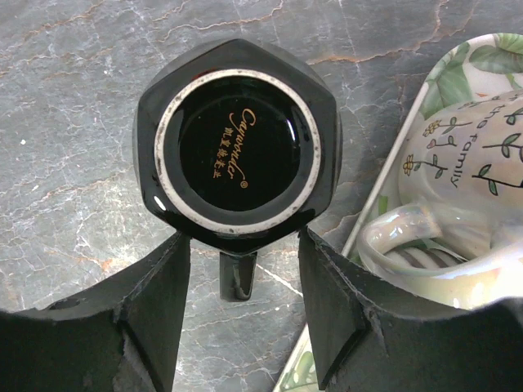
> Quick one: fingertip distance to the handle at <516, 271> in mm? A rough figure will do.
94
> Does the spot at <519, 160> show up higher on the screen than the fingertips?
yes
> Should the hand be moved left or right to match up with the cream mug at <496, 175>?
right
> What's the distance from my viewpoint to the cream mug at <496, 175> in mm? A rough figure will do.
125
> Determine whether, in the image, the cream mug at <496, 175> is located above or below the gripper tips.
above
